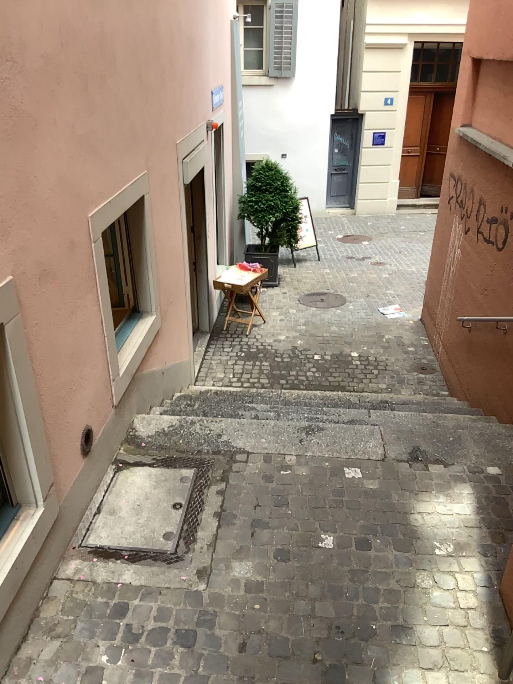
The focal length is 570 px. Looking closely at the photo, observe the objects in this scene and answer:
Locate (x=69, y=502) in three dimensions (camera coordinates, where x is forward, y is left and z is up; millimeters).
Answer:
(2990, 976, -881)

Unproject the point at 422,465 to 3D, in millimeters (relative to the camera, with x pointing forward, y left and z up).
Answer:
(3564, -1043, -816)

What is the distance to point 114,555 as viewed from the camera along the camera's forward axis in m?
2.88

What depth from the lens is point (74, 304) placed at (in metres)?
2.87

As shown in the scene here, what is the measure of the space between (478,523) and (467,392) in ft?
4.48

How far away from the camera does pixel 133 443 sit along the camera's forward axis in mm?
3779

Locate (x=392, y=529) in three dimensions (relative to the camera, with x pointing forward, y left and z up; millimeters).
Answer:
(3057, -737, -1044)

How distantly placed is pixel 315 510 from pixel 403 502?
1.67ft

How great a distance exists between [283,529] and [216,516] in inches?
15.1

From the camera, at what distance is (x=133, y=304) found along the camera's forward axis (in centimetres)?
406

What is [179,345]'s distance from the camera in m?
4.81

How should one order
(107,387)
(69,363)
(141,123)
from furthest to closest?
(141,123), (107,387), (69,363)

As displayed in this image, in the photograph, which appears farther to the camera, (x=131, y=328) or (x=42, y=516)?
(x=131, y=328)

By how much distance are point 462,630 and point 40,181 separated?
267cm

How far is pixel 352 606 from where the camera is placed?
8.58ft

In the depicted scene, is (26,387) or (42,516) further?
(42,516)

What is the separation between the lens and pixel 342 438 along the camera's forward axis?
151 inches

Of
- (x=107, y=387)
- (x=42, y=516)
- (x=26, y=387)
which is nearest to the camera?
(x=26, y=387)

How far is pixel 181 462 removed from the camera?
3.60 meters

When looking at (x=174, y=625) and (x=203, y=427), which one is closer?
(x=174, y=625)

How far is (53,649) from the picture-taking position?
2.40 meters

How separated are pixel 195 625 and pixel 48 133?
88.8 inches

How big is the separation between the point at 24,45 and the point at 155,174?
2.04 meters
